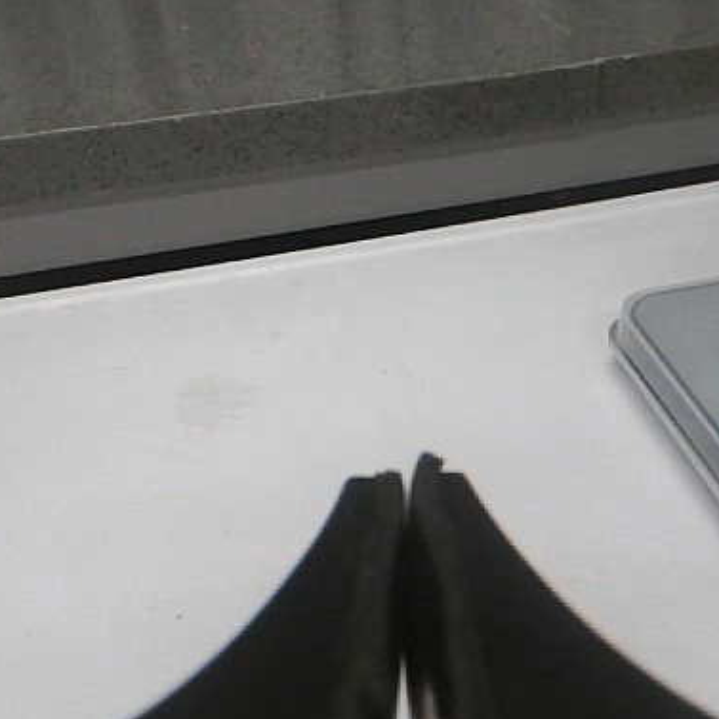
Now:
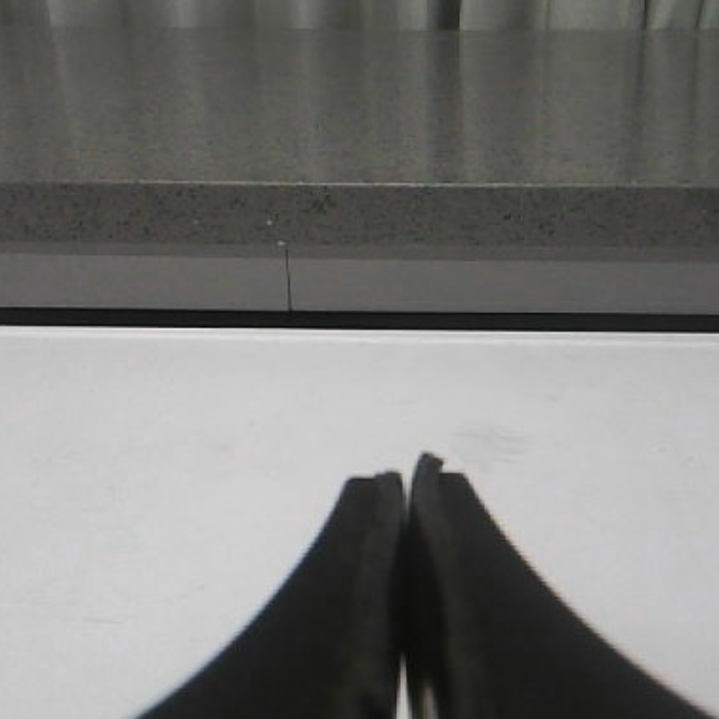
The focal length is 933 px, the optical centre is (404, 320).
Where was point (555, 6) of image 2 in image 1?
out of view
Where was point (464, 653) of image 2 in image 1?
on the gripper
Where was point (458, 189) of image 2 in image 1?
[137, 127]
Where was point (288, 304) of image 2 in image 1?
out of view
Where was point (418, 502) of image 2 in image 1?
on the gripper
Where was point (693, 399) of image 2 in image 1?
[410, 309]
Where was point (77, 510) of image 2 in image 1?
out of view
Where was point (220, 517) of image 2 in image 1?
out of view
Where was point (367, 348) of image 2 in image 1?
[73, 310]
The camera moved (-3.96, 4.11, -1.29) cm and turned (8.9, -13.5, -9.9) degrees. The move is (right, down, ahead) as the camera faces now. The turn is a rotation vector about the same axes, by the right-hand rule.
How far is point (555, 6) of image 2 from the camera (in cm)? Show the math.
In image 1: out of view, so can't triangulate
Estimated depth ≈ 113.6 cm
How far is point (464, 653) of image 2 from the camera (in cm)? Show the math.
In image 1: it moves with the camera, so can't triangulate
Estimated depth ≈ 7.7 cm
